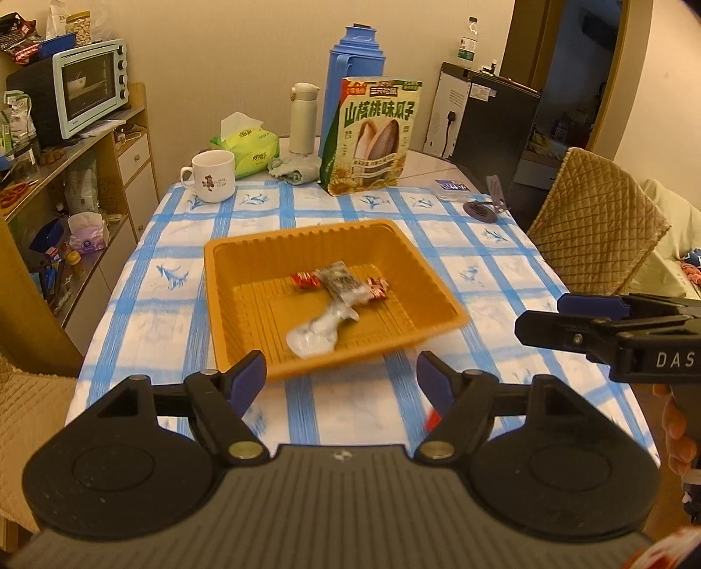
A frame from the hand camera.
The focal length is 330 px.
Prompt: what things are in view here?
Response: tray, packets, mug, tissues, flask, thermos, snack bag, toaster oven, chairs, table

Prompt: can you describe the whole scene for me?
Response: a table with a blue and white checked cloth holds an orange tray with a few small packets in it, and a mug, tissues, a flask, a blue thermos and a green snack bag sit behind it. there's a shelf unit with a toaster oven on the left and a quilted chair on the right. black gripper parts show at the bottom, and another black device marked "DAS" pokes in from the right with someone's fingers near it.

Prompt: Which sits closer to the camera, the green tissue pack @ <247, 148> or the white mug @ <214, 176>, in this frame?
Response: the white mug

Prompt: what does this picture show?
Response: it shows a home dining table with an orange tray of small packets on it, seen from behind a black gripper.

